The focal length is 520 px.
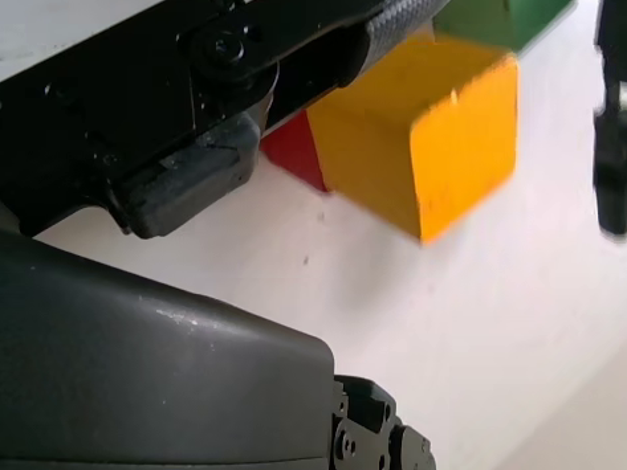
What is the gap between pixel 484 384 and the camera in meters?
0.490

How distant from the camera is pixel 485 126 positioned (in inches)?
5.93

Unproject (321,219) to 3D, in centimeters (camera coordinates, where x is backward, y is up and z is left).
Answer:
(-26.4, 0.8, -0.4)

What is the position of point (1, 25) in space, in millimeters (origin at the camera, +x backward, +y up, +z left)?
(-146, 62, 92)

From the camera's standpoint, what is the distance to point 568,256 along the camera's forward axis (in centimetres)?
47.5

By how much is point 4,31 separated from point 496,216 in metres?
0.318

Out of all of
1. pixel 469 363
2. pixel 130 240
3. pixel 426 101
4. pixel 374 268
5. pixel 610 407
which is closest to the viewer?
pixel 426 101

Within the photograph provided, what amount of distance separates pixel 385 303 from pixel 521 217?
0.136 m

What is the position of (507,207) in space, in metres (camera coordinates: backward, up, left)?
(-0.375, 0.020, -0.137)

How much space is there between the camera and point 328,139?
16.8 centimetres

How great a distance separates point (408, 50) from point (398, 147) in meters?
0.042

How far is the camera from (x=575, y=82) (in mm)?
360

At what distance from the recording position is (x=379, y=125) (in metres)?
0.142

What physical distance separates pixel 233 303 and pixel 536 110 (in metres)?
0.235

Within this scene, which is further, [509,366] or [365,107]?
[509,366]

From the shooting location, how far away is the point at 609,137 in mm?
285

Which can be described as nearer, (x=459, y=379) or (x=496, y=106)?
(x=496, y=106)

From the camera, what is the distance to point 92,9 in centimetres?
15.8

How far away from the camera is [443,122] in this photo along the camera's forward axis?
5.47 inches

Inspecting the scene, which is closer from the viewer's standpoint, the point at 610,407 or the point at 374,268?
the point at 374,268

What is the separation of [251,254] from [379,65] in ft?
0.388

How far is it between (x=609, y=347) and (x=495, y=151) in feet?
2.101

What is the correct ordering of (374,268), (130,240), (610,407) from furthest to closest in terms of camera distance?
(610,407) > (374,268) > (130,240)
